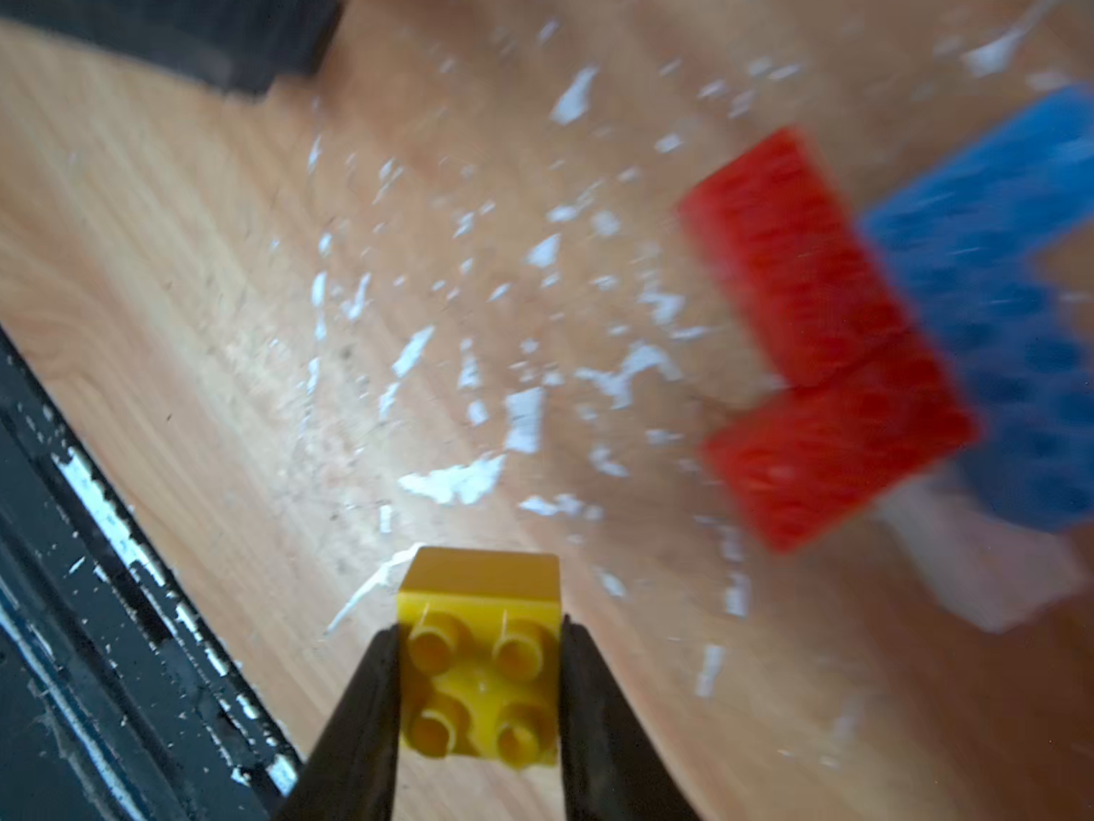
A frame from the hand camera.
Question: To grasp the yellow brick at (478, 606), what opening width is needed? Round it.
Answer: The yellow brick at (478, 606): about 0.03m.

